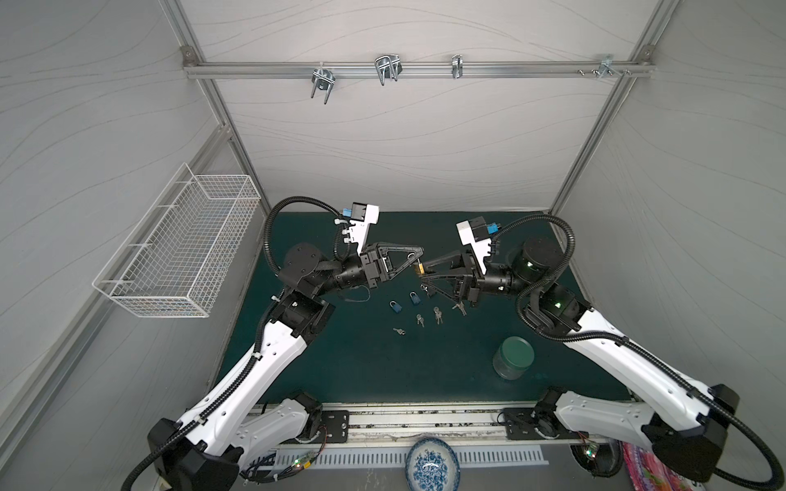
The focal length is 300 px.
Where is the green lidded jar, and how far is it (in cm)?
(516, 355), 76.7 cm
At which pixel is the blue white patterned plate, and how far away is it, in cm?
(432, 464), 69.6 cm
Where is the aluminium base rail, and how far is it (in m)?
(369, 424), 0.764 m
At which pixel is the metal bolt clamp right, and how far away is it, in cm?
(607, 64), 78.2 cm
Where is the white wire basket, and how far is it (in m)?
(177, 261), 0.696 m
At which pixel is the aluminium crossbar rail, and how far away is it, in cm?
(193, 68), 78.3 cm
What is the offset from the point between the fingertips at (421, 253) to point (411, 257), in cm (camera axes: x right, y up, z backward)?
-1.8, -0.8, 0.2
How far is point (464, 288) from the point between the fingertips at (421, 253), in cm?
9.7
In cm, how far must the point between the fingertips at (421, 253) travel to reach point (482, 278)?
11.3
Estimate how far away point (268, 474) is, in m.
0.685
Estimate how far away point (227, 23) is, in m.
0.753
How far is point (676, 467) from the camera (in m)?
0.444
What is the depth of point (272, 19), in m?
0.755
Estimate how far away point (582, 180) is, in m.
1.110
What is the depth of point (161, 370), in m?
0.695
